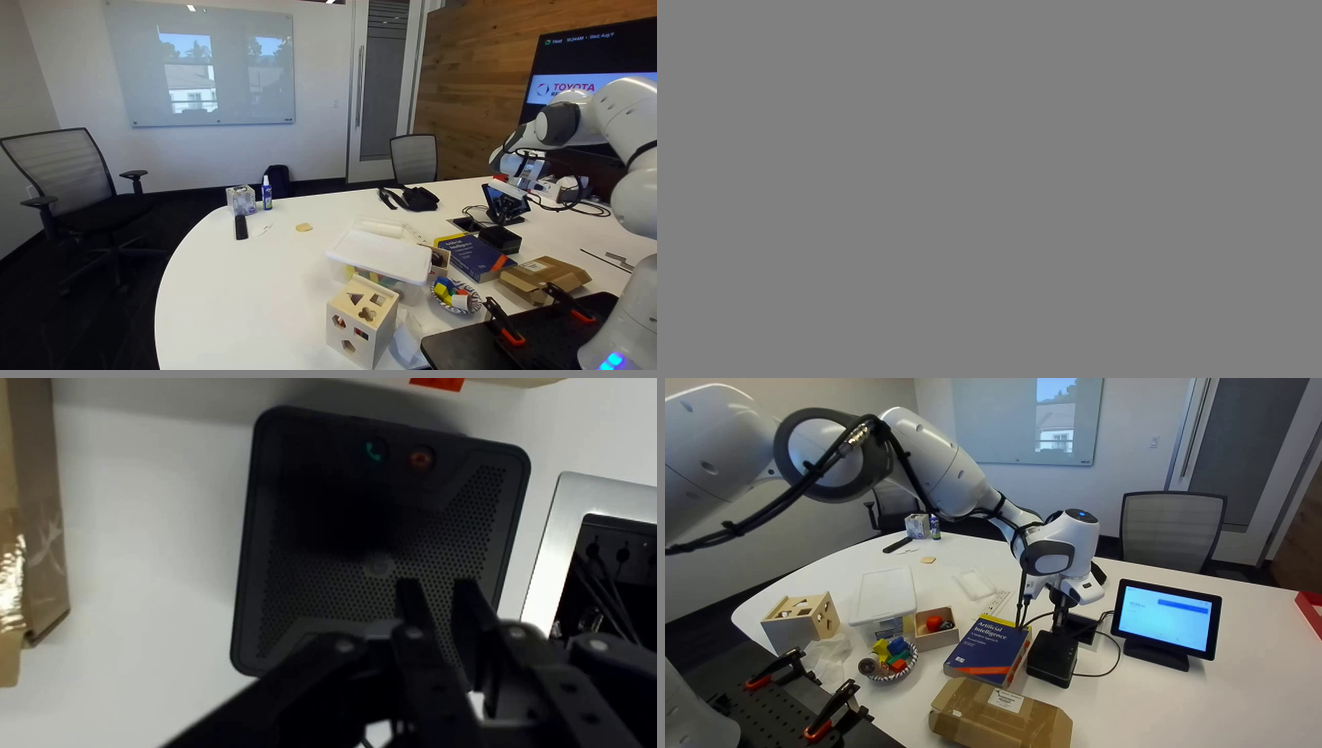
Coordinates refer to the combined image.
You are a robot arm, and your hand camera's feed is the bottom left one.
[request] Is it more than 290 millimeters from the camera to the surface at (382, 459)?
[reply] no
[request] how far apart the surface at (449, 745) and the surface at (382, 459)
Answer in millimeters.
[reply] 140 millimeters
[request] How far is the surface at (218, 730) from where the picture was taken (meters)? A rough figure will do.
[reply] 0.09 meters
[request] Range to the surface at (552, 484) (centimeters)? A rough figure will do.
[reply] 28 centimeters
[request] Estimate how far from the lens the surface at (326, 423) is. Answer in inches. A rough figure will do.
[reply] 8 inches
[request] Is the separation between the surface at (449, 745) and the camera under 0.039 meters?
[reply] no
